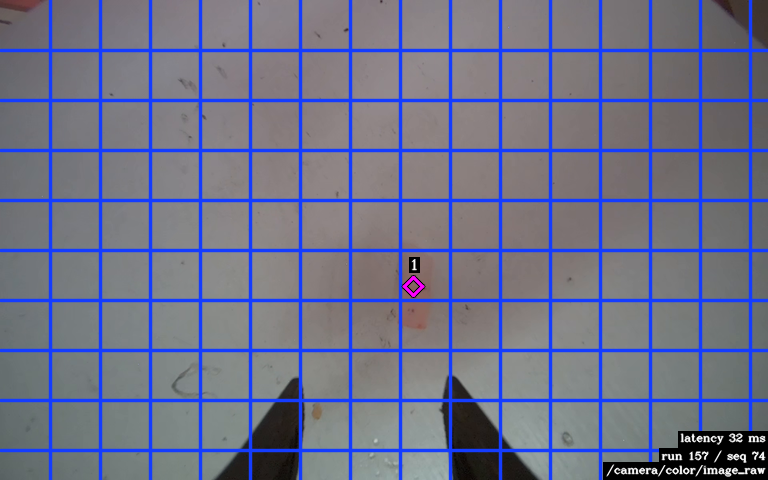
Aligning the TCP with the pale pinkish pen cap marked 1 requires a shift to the right.
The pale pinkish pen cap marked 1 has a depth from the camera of 150 mm.
